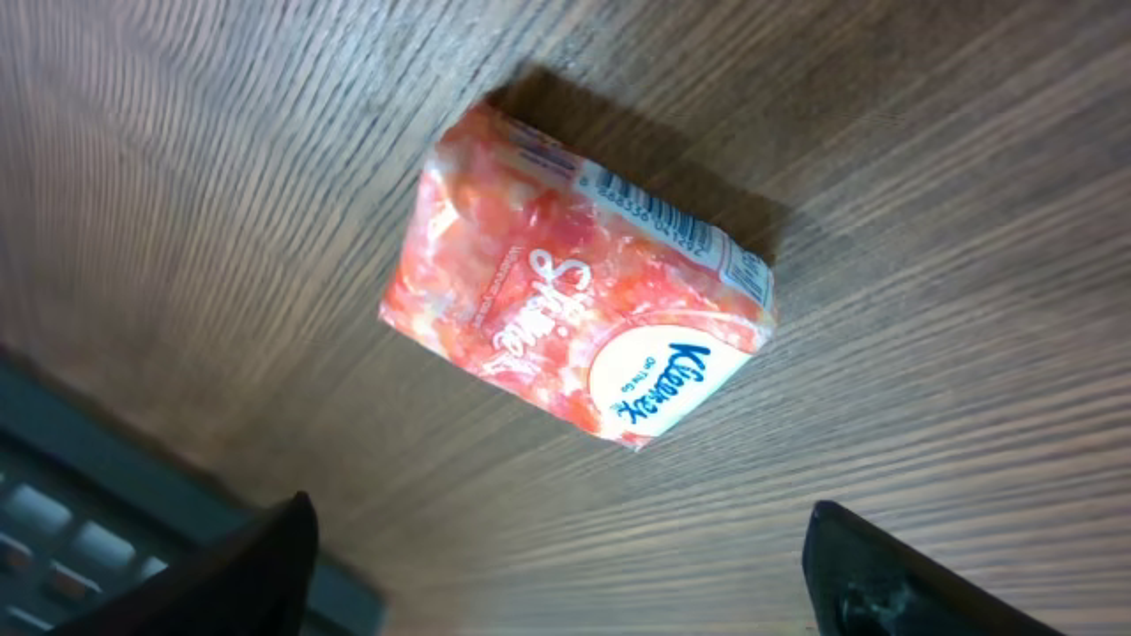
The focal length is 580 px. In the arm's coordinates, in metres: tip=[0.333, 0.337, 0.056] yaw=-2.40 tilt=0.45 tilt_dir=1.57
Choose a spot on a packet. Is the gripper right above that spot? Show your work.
Packet: at (587, 297)
Spot straight below the gripper: (620, 354)
Offset right in the picture ≈ -0.008 m
Offset up in the picture ≈ 0.013 m
Picture right, in the arm's axes = (cos(yaw), sin(yaw)) = (cos(-2.40), sin(-2.40)) = (-0.737, -0.675)
Picture up, in the arm's axes = (-sin(yaw), cos(yaw)) = (0.675, -0.737)
Move = offset right × picture right + offset up × picture up = -0.008 × (-0.737, -0.675) + 0.013 × (0.675, -0.737) = (0.015, -0.004) m
New position = tip + move = (0.333, 0.337) + (0.015, -0.004) = (0.348, 0.333) m
Distance to move = √(0.015² + (-0.004)²) = 0.016 m
Lined up (within 0.02 m)? 0.016 < 0.02, so yes
